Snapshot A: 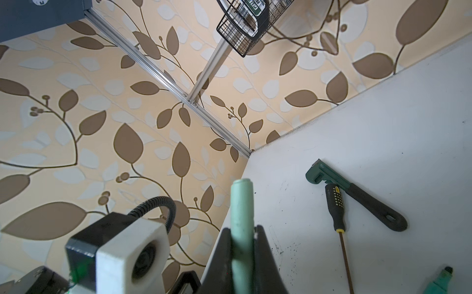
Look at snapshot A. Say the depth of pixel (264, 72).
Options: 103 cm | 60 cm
60 cm

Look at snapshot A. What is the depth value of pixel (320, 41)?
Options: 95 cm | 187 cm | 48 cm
48 cm

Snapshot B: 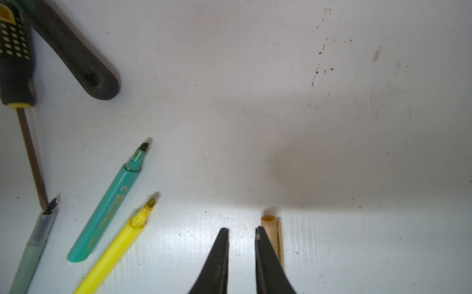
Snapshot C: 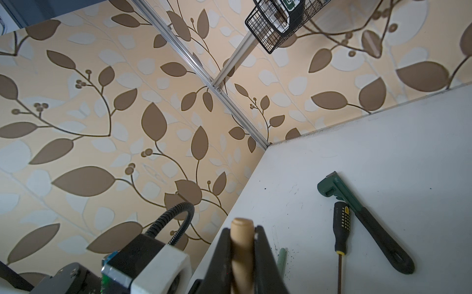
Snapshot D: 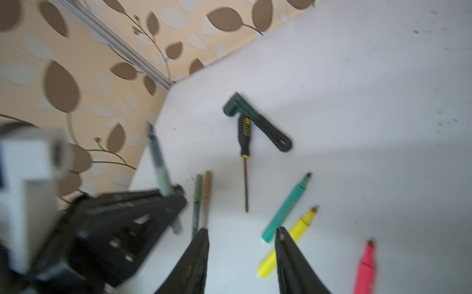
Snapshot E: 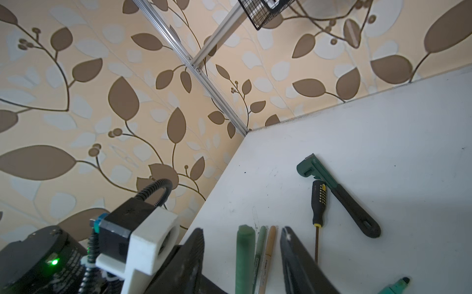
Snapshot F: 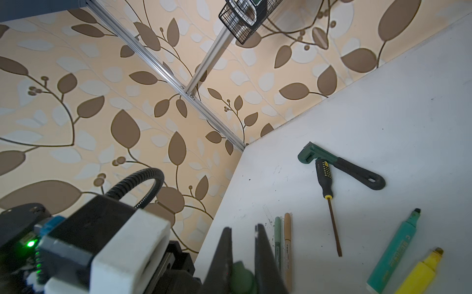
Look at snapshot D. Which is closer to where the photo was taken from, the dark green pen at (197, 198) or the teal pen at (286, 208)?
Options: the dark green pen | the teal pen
the teal pen

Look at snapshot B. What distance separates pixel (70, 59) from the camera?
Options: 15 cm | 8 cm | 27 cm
15 cm

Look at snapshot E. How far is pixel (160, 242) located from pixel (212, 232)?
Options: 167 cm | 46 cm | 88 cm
46 cm

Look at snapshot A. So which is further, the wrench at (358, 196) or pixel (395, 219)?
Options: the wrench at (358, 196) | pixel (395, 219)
the wrench at (358, 196)

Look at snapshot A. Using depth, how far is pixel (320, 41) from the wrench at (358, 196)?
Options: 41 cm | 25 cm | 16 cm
41 cm

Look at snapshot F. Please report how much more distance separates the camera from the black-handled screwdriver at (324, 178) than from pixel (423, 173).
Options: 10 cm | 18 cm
10 cm

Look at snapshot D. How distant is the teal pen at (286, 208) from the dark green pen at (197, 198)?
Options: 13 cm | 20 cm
20 cm

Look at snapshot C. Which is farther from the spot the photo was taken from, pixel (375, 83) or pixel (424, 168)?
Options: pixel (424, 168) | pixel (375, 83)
pixel (375, 83)

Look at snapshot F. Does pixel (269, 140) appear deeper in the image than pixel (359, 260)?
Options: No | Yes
Yes

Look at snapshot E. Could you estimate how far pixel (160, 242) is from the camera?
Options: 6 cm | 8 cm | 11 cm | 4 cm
11 cm

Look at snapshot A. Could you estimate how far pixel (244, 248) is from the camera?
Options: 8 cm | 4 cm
8 cm

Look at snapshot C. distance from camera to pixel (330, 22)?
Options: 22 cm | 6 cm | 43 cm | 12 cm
43 cm

